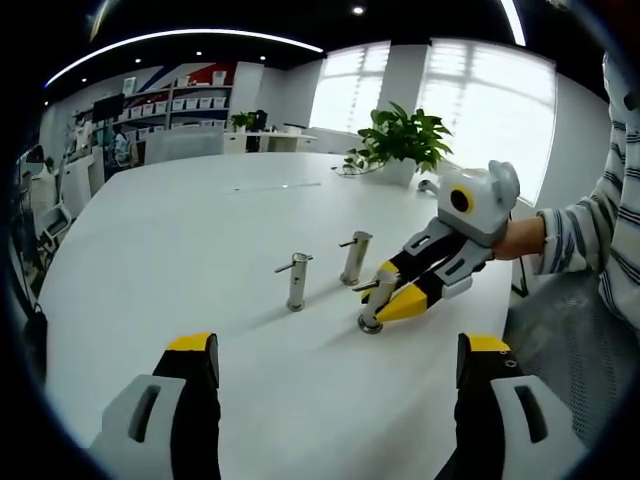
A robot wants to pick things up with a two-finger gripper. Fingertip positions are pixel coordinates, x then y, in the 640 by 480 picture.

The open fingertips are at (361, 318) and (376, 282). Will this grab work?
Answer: Yes

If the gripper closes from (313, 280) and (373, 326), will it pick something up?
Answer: No

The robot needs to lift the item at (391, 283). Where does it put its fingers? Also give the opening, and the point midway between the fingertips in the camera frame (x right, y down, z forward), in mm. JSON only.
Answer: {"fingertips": [[339, 294], [400, 305]], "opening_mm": 59, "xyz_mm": [35, 52, 189]}

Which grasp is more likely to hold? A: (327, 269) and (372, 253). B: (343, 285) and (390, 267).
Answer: A

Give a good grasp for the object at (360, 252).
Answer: [[345, 248], [371, 264]]

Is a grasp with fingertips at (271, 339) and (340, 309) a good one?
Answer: No

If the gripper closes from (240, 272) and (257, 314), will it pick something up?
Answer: No

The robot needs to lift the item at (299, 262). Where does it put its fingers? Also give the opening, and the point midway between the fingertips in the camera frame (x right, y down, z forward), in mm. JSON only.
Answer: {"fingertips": [[270, 271], [325, 297]], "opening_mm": 60, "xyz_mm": [-34, 37, 194]}

